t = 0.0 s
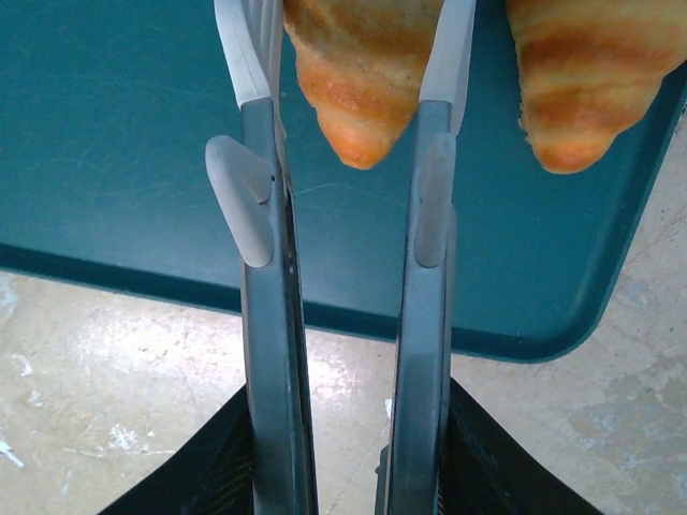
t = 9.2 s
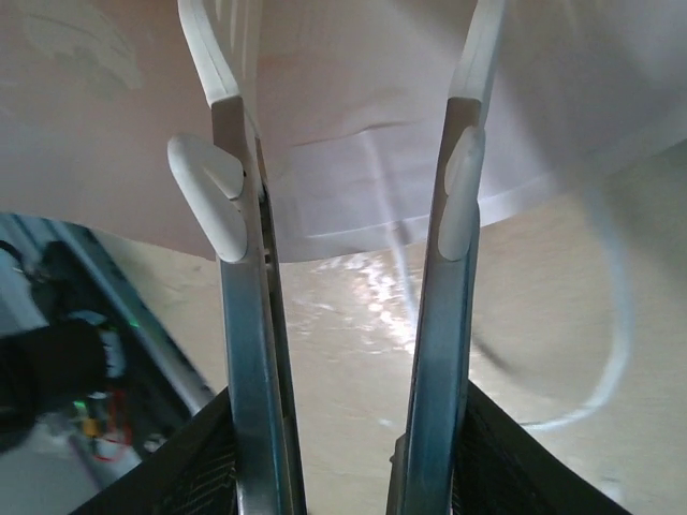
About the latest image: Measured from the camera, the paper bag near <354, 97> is 0.215 metres away.
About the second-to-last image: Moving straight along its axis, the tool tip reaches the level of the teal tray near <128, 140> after 0.133 metres.
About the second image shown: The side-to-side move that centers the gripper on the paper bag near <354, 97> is 0.002 metres right.
